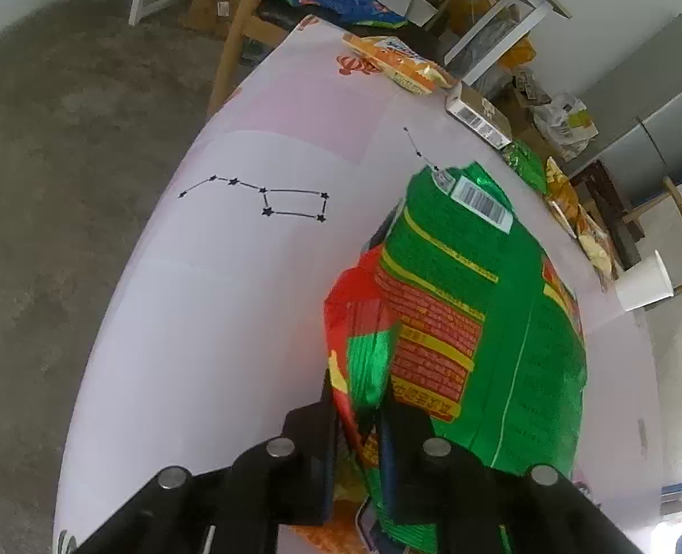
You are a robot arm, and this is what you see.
Q1. What distance is pixel column 191, row 104 from the camera at?
A1. around 79.1 cm

Q2. Pixel column 229, row 486 — depth?
A2. around 6.1 cm

Q3. distance camera pixel column 224, row 224
A3. around 14.6 cm

Q4. Pixel column 170, row 414 and pixel column 196, row 178: which of them is farther from the lens?
A4. pixel column 196, row 178

Q5. Distance of pixel column 433, row 26 from the lens?
A5. around 118.0 cm

